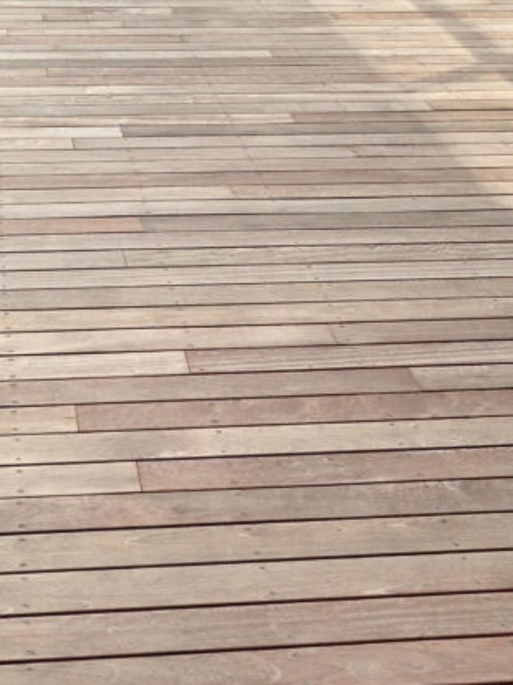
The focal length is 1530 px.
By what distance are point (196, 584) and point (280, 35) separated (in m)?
3.57

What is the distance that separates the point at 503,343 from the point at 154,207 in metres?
1.10

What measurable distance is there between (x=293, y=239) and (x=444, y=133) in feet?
3.40

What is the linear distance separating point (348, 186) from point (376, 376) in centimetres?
115

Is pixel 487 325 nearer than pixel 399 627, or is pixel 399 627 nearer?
pixel 399 627

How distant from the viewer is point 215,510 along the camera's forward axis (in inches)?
106

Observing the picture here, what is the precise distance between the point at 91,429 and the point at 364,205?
1.42 metres

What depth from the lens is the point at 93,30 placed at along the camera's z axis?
5714 mm

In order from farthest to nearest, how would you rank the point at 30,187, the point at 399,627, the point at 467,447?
1. the point at 30,187
2. the point at 467,447
3. the point at 399,627

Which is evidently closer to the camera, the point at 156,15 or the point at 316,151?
the point at 316,151

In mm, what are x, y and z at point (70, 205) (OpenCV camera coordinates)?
(-492, -361, 4023)

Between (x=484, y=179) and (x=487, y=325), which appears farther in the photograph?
(x=484, y=179)

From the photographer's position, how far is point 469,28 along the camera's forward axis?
5.89 m

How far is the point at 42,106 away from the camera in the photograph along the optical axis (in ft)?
15.8

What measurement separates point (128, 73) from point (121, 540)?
289cm

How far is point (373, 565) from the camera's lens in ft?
8.42

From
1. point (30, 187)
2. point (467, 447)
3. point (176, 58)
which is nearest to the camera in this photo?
point (467, 447)

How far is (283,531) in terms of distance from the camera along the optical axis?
104 inches

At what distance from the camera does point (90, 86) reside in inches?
199

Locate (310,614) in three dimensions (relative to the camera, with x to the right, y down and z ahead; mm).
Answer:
(84, 429, 2430)

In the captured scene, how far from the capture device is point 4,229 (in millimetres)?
3841

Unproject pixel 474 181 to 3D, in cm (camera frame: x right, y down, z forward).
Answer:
(61, -45, 434)

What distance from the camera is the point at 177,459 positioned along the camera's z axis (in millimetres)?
2848
